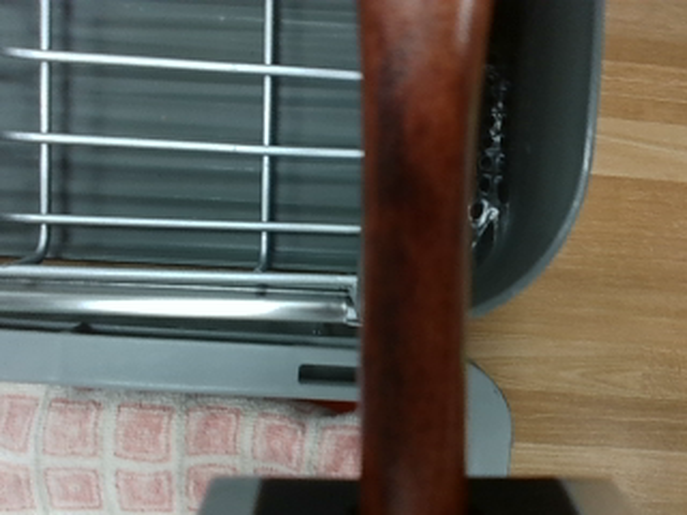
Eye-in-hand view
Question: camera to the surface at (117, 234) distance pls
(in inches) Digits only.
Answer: 10.7

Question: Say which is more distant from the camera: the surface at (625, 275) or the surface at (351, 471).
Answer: surface at (625, 275)

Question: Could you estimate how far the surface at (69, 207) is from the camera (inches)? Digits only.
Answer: 10.7

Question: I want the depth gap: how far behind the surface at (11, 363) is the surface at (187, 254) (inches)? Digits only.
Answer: 3.2

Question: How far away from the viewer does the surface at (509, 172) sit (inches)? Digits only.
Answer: 8.2

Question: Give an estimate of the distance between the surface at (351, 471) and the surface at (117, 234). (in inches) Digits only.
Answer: 5.5

